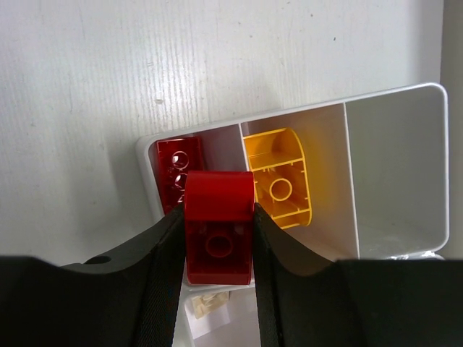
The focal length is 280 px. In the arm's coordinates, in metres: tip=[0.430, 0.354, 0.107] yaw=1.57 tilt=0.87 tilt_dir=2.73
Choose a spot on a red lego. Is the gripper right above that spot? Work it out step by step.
Red lego: at (218, 217)
Spot straight below the gripper: (219, 209)
Offset right in the picture: about -0.009 m
Offset up in the picture: about 0.002 m
Picture right, in the arm's axes = (cos(yaw), sin(yaw)) = (cos(1.57), sin(1.57)) = (0.001, 1.000)
Picture up, in the arm's axes = (-sin(yaw), cos(yaw)) = (-1.000, 0.001)
Move = offset right * picture right + offset up * picture up = -0.009 * (0.001, 1.000) + 0.002 * (-1.000, 0.001) = (-0.002, -0.009) m
Target = tip + move = (0.430, 0.354) + (-0.002, -0.009) = (0.428, 0.345) m
Distance to move = sqrt((-0.002)^2 + (-0.009)^2) = 0.009 m
Lined up (within 0.02 m)? 0.009 < 0.02, so yes
